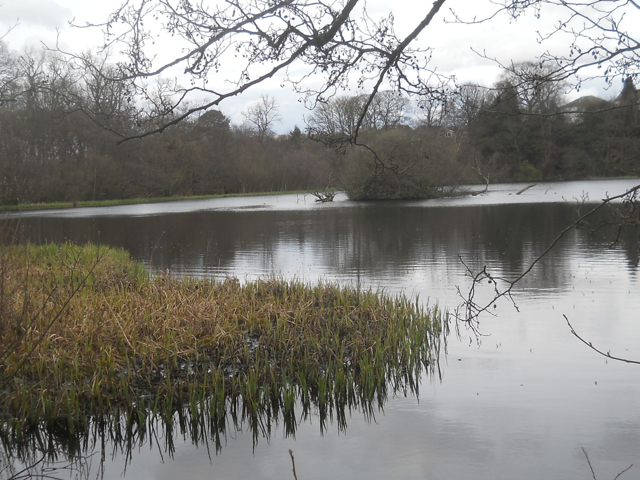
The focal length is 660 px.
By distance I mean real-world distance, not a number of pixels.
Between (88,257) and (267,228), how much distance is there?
39.4 ft

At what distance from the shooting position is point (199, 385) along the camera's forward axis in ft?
19.1

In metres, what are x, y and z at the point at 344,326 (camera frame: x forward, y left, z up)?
(7.85, -0.29, -1.04)

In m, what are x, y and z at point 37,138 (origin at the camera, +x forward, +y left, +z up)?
(46.07, 19.56, 7.05)

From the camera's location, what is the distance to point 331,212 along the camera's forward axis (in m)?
32.2

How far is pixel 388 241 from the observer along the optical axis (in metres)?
18.6

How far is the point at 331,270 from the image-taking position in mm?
13601

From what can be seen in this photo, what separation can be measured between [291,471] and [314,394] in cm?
126

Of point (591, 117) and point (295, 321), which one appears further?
point (591, 117)

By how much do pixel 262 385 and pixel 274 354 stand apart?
767mm

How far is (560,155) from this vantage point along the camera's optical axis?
2148 inches

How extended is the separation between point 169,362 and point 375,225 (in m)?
17.8

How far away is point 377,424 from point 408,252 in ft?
35.0

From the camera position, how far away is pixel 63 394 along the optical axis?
5.58 m

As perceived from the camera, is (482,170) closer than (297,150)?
Yes

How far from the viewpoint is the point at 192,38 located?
4.87 meters

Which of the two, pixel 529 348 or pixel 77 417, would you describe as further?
pixel 529 348

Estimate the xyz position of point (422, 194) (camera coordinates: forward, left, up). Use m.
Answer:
(42.17, -6.58, 2.92)

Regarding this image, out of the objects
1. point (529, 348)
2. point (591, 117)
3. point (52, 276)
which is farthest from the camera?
point (591, 117)

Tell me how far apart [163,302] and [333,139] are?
347 cm

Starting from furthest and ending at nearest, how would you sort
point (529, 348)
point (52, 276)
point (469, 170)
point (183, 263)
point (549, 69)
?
point (469, 170) → point (183, 263) → point (52, 276) → point (529, 348) → point (549, 69)

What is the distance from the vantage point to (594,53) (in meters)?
3.95

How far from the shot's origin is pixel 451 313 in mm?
9269
